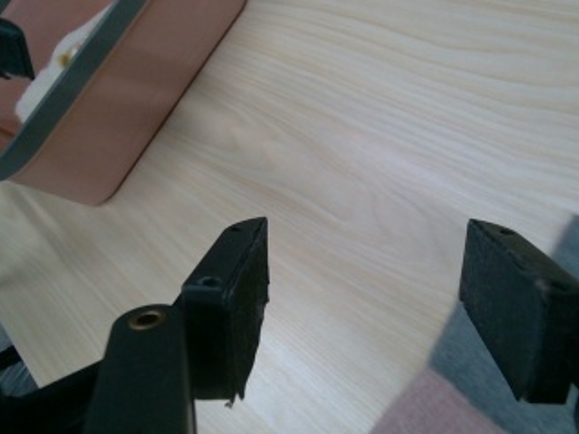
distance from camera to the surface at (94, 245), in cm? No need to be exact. 35 cm
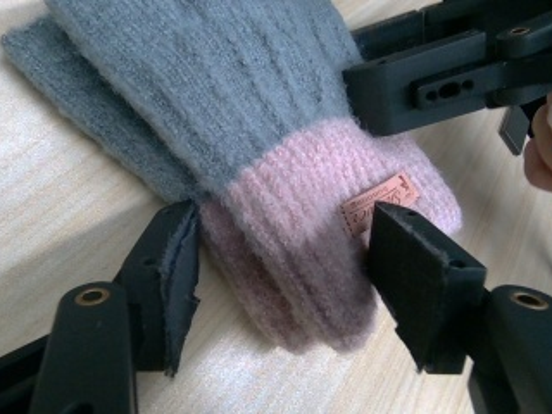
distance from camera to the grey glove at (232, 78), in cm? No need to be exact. 11 cm
